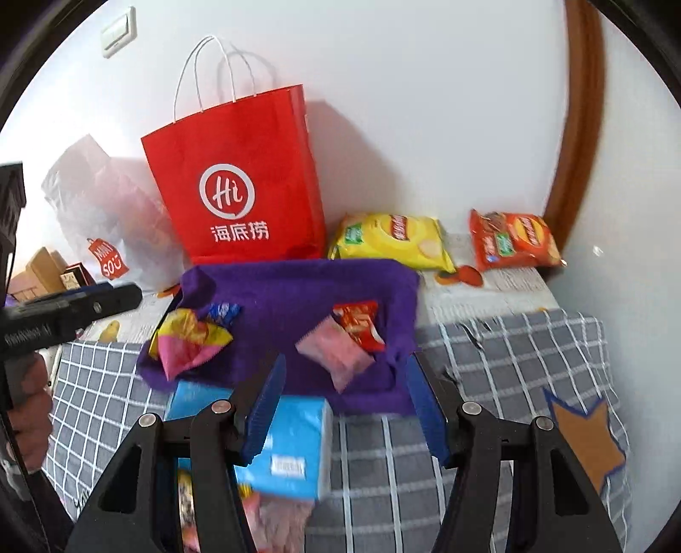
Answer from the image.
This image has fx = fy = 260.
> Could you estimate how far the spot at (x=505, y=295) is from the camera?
34.4 cm.
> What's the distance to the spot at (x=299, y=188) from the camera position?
30.0 cm.
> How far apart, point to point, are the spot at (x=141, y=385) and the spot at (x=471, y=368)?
42.5 cm.
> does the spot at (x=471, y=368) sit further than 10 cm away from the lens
Yes.
